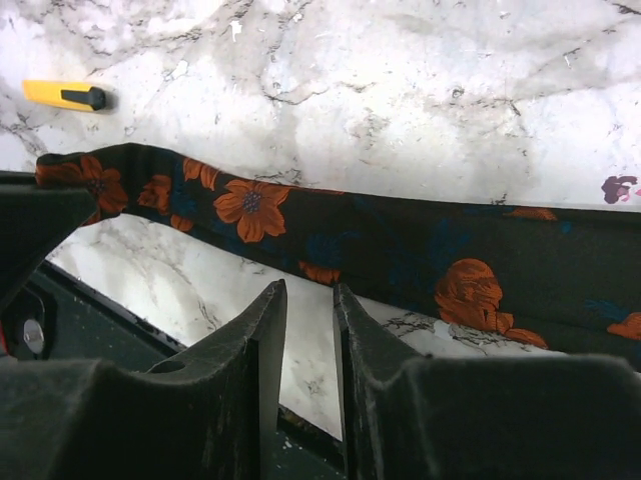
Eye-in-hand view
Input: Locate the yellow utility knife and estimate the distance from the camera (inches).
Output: (65,94), 9.5 in
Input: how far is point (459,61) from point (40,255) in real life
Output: The distance is about 7.0 in.
